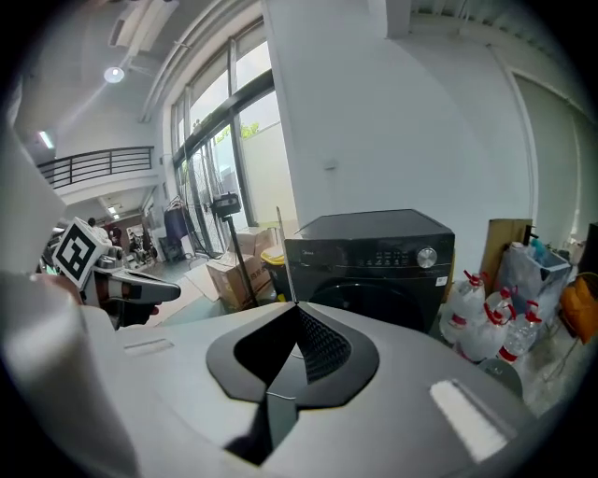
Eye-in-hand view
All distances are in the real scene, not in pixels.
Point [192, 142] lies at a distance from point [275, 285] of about 3.13 metres.
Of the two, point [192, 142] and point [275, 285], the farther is point [192, 142].
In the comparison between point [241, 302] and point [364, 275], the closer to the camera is point [364, 275].
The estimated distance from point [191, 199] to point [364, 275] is 3.66 metres.
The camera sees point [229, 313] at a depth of 1.24 metres.
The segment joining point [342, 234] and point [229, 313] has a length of 1.40 metres.
